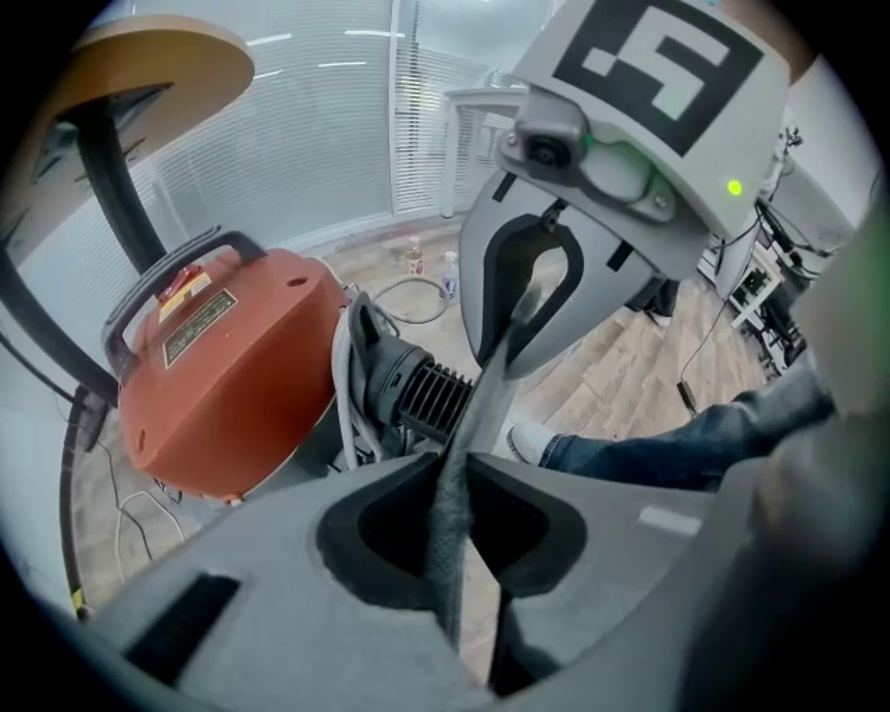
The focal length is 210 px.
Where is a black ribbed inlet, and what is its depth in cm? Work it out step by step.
Location: (437, 394)
Opposite edges: (418, 431), (448, 370)
Size in pixels = √((448 - 418)² + (431 - 370)²) = 68 px
Physical size ≈ 4.3 cm
Depth = focal length × physical size / size in pixels = 210 × 4.3 / 68 = 13.3 cm
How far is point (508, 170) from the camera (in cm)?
8.9
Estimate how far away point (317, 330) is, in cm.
11.0
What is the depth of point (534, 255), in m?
0.137
